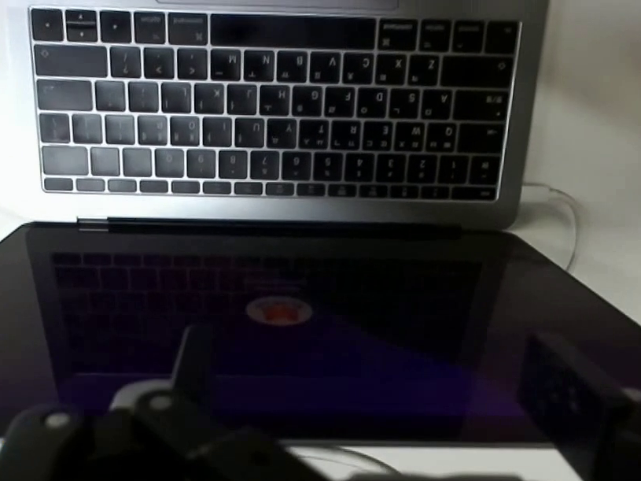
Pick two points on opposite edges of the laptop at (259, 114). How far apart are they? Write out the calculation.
Actual span ≈ 30.1 cm
Opposite edges: (20, 114), (530, 114)
Apparent span = 530 - 20 = 510 px
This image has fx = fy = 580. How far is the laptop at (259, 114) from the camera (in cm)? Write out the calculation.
Depth = focal length * actual span / apparent span = 580 * 30.1 / 510 = 34.2 cm
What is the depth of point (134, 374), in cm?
19.7
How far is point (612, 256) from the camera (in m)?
0.377
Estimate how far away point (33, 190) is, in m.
0.351
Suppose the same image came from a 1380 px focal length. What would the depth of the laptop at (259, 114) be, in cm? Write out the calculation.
Depth = focal length * actual span / apparent span = 1380 * 30.1 / 510 = 81.4 cm
